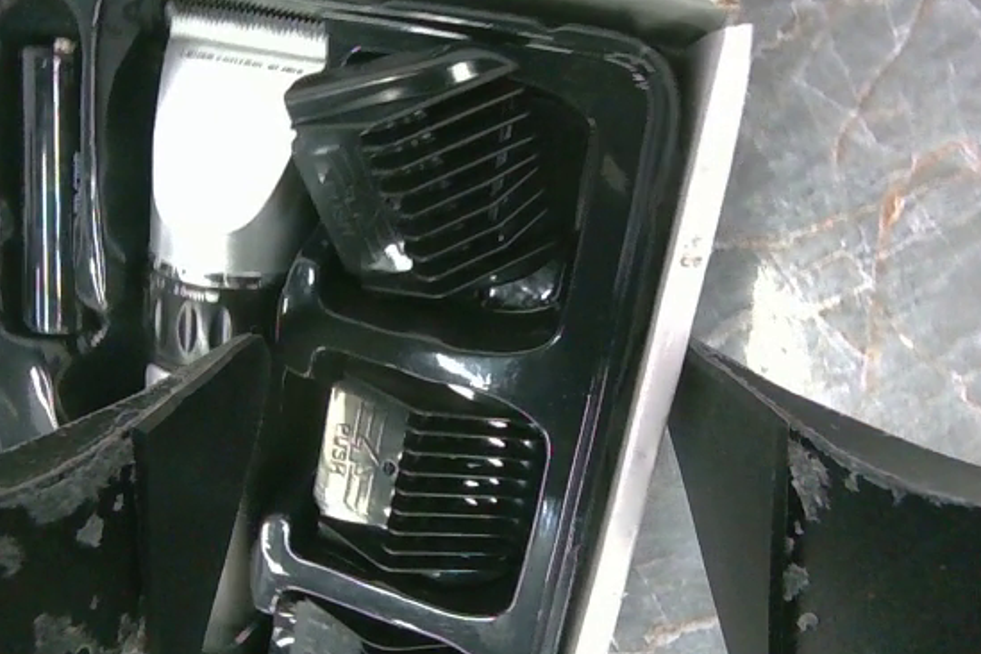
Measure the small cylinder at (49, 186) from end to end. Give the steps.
True span ≈ 6.2 cm
Opposite edges: (49, 47), (51, 335)
Apparent span = √((51 - 49)² + (335 - 47)²) = 288 px
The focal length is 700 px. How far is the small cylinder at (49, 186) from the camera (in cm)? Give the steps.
Depth = focal length · true span / apparent span = 700 · 6.2 / 288 = 15.1 cm
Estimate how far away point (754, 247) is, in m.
0.17
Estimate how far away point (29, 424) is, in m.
0.16
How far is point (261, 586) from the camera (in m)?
0.15
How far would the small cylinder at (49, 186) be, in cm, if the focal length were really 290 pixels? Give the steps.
Depth = focal length · true span / apparent span = 290 · 6.2 / 288 = 6.2 cm
